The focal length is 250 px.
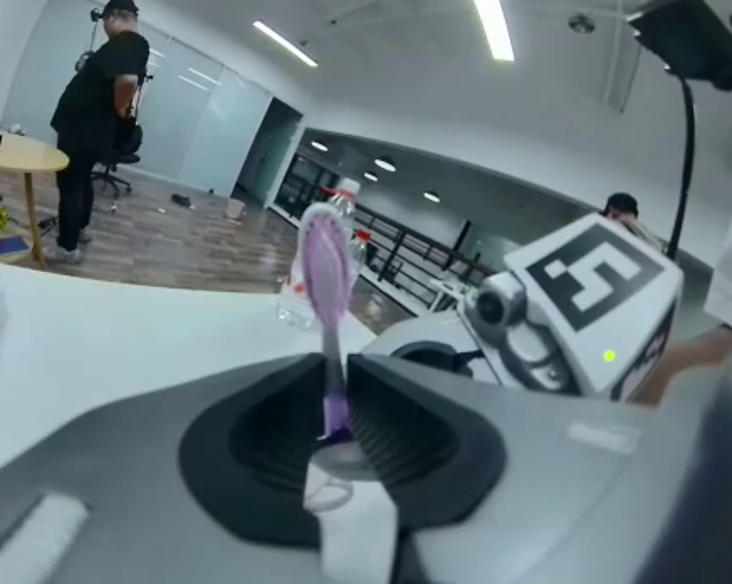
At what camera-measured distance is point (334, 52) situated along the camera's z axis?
3.48 metres

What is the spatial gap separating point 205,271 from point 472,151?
3.35m

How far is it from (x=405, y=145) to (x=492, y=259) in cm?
262.0

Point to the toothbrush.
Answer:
(326,271)

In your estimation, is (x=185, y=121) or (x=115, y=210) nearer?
(x=115, y=210)

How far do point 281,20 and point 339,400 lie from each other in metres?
5.57

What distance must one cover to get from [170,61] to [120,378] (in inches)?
195.18

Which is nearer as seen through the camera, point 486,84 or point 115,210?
point 115,210

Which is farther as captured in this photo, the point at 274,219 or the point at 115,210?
the point at 274,219

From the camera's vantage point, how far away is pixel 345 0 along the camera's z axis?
210.5 centimetres

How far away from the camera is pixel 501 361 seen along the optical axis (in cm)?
13.0

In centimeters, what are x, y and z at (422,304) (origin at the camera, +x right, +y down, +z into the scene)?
(77.1, 18.3, 354.3)

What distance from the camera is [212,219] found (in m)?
2.86

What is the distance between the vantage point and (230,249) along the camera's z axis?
7.882 feet

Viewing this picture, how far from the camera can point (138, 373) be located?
22.1 centimetres

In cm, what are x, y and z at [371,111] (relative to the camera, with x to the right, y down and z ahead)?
(19.6, -305.7, 363.3)

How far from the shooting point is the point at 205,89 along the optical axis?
2.82 meters

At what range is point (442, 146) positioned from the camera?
308.5cm
